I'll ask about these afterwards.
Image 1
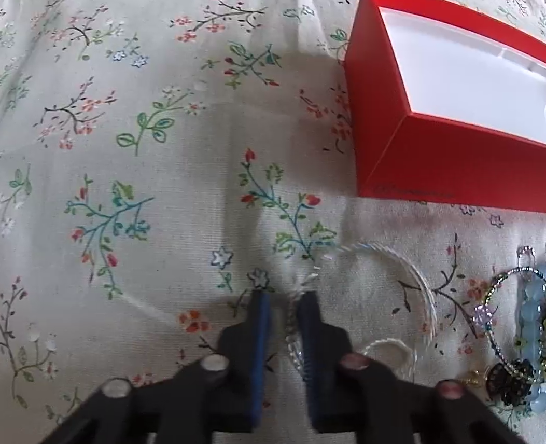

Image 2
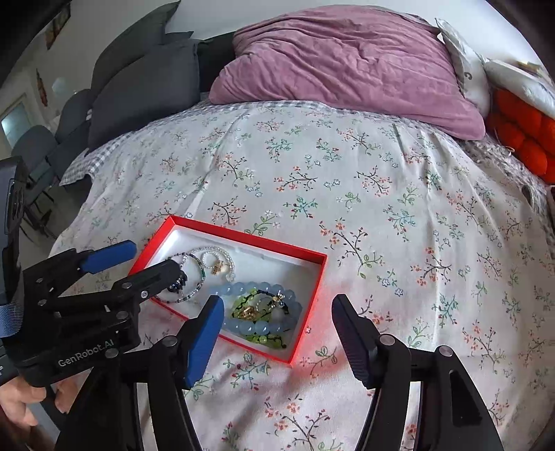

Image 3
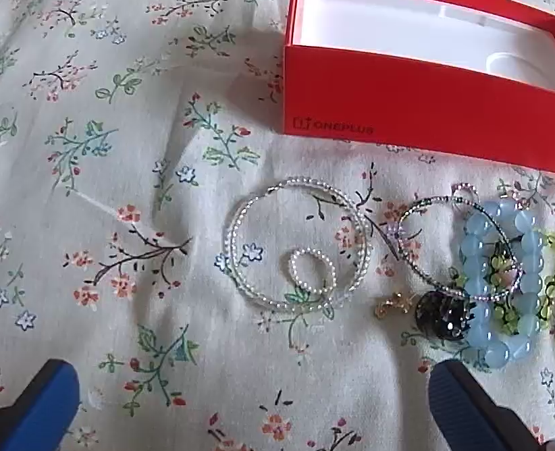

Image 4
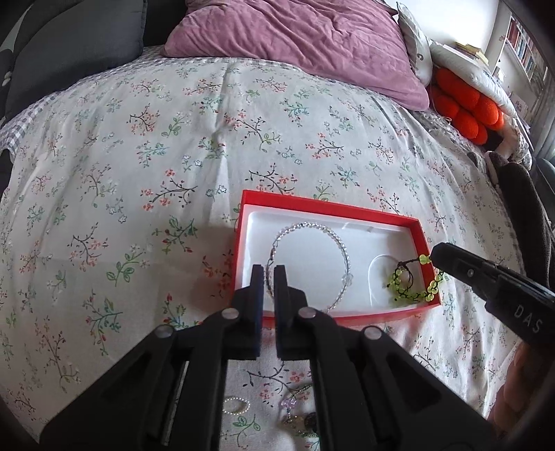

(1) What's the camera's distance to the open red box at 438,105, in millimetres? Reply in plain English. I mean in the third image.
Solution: Around 184 mm.
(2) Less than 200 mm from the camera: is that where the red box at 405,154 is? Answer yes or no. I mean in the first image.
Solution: yes
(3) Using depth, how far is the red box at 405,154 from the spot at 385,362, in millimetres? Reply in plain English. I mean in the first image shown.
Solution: Somewhere around 81 mm.
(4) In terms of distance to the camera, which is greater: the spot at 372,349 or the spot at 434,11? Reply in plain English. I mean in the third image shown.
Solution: Probably the spot at 434,11.
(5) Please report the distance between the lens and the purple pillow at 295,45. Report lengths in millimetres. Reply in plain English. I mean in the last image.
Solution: It's roughly 406 mm from the lens.
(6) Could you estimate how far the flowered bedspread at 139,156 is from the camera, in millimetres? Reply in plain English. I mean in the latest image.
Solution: I'd say 219 mm.
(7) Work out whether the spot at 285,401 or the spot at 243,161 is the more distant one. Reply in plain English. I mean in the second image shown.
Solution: The spot at 243,161 is farther.
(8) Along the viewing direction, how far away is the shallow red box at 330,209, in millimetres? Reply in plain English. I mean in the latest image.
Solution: Maybe 173 mm.
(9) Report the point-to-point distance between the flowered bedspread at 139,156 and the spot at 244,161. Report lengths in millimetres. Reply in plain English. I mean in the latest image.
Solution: Just about 133 mm.
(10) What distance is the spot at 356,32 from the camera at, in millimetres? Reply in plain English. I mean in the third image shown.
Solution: About 205 mm from the camera.
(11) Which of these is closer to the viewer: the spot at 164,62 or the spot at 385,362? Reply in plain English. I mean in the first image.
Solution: The spot at 385,362 is closer to the camera.
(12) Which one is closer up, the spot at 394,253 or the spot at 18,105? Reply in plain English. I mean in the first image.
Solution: Going with the spot at 394,253.
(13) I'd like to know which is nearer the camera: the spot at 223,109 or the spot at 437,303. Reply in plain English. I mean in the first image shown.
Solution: The spot at 437,303.
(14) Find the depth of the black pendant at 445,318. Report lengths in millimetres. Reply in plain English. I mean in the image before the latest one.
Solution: The depth is 160 mm.
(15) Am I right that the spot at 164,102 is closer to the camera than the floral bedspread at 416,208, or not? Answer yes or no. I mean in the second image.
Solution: no
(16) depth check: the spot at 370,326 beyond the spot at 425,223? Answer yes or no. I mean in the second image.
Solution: no
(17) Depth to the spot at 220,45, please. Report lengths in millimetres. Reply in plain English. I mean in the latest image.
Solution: Depth: 379 mm.
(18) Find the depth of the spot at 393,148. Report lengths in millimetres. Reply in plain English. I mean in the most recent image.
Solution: Maybe 321 mm.
